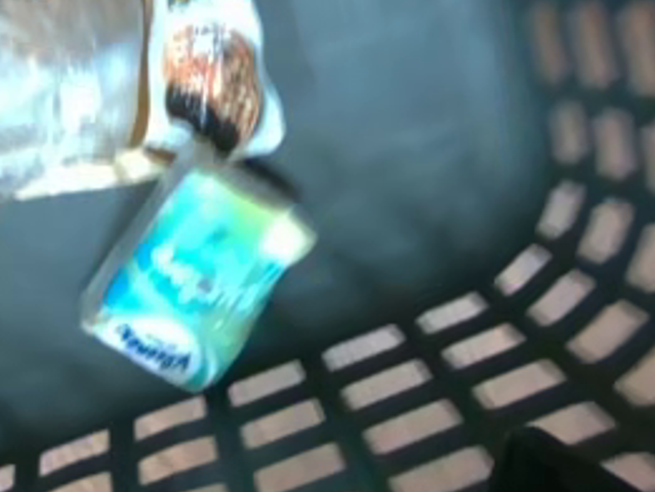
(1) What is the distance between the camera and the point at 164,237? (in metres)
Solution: Approx. 0.256 metres.
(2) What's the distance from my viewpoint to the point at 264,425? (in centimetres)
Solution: Approx. 27.3 centimetres.
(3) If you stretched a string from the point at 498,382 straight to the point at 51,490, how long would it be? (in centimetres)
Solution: Approx. 14.8 centimetres.
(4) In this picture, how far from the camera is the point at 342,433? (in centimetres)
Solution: Approx. 26.1 centimetres.
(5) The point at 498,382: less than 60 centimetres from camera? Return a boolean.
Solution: True
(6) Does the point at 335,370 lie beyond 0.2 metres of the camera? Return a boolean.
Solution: True
